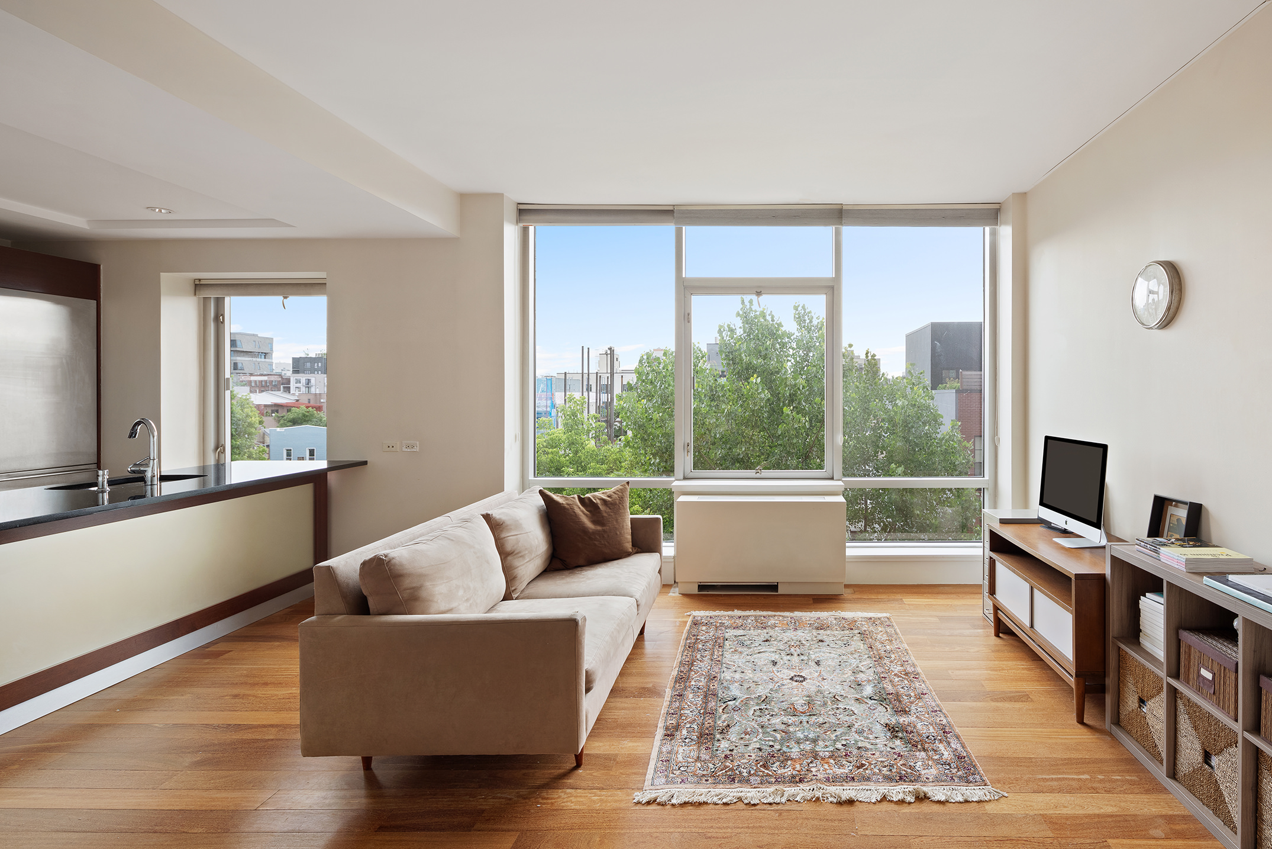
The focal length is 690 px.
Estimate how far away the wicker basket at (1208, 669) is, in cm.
204.7
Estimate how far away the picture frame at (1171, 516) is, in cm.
285.7
